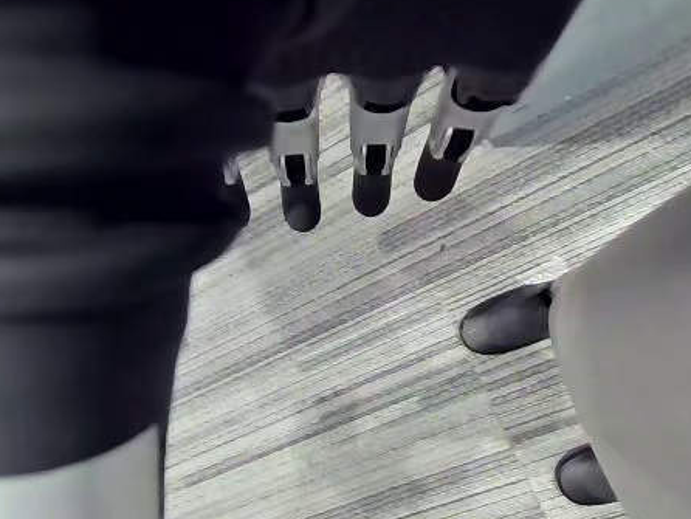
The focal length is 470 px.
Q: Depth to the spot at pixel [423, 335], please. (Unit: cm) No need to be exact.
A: 64 cm
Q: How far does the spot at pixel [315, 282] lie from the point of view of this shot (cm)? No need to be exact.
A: 69 cm
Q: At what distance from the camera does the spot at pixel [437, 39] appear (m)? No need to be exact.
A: 0.07 m
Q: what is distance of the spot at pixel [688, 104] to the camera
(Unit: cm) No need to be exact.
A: 59 cm
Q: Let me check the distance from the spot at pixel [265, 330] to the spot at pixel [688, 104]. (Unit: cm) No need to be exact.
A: 60 cm
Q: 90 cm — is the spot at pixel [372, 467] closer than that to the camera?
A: Yes
